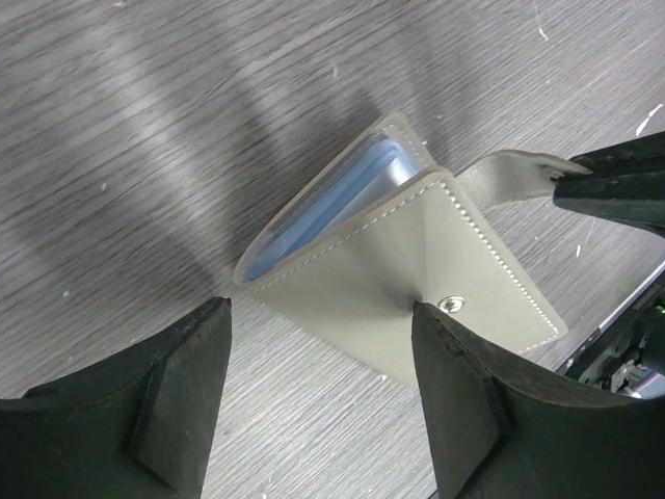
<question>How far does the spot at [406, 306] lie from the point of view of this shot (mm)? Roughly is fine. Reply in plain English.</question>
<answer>About 153 mm from the camera.</answer>
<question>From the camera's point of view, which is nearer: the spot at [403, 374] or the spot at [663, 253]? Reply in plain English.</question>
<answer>The spot at [403, 374].</answer>
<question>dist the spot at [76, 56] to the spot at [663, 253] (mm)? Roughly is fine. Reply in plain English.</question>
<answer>Best guess: 428 mm.</answer>
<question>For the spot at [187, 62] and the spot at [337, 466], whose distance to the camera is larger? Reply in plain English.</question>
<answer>It would be the spot at [337, 466].</answer>
